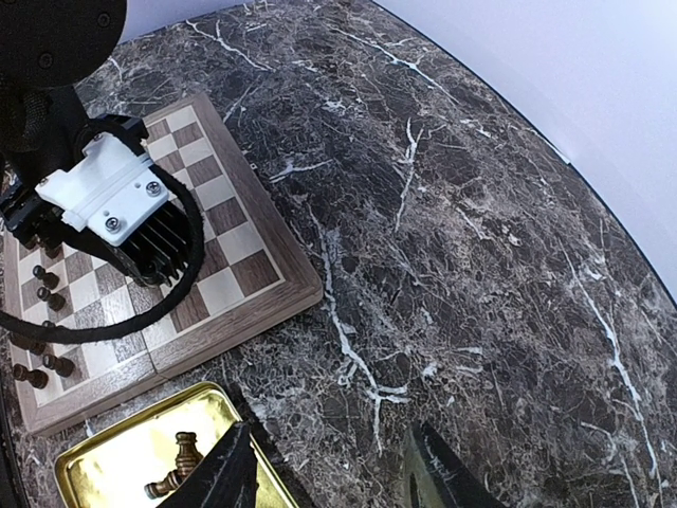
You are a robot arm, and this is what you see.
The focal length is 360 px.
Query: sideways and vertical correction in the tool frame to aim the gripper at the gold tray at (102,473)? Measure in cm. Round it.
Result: Left by 18 centimetres and down by 16 centimetres.
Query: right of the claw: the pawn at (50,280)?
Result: No.
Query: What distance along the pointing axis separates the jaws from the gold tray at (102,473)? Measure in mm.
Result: 55 millimetres.
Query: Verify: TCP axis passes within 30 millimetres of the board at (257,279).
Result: No.
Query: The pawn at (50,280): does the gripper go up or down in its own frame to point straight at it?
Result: Down.
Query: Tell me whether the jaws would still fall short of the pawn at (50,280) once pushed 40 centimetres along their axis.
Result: No.
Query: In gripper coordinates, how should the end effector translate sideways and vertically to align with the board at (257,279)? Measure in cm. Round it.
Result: Left by 6 centimetres and down by 5 centimetres.
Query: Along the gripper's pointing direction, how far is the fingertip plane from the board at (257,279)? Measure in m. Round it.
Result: 0.18 metres.
